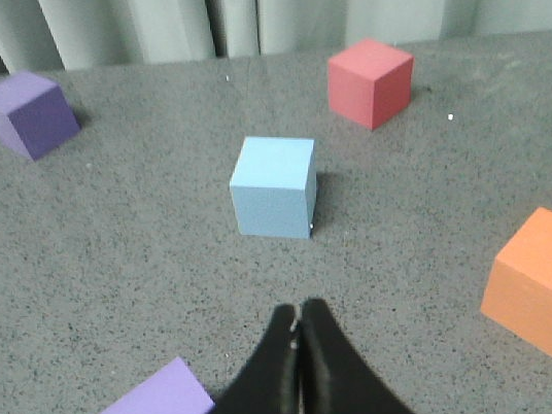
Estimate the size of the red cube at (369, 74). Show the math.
Real size ≈ 8.9 cm
Edges: (365, 125), (373, 40)
Size in the image = √((373 - 365)² + (125 - 40)²) = 85 px
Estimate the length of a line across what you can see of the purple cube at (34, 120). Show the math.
Real size ≈ 8.4 cm
Edges: (7, 77), (52, 149)
Size in the image = √((52 - 7)² + (149 - 77)²) = 85 px
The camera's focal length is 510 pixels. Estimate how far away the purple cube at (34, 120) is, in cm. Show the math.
Depth = focal length · real size / size in the image = 510 · 8.4 / 85 = 50.4 cm
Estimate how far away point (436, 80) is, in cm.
57.1
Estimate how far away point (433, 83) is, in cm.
56.9
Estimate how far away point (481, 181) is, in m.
0.453
